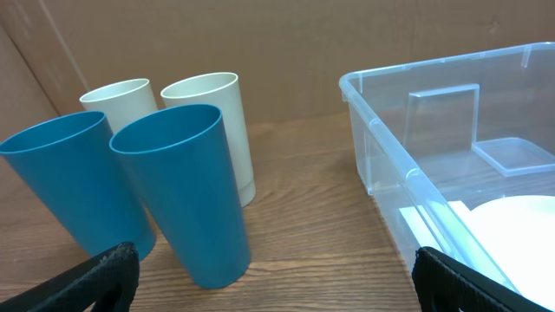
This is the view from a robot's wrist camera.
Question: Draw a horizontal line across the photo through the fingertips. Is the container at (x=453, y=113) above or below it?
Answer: above

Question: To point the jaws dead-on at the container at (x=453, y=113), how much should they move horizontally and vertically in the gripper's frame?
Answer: right by 243 mm, down by 44 mm

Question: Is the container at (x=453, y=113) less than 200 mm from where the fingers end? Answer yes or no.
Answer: no

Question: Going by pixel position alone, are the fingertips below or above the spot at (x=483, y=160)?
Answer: below

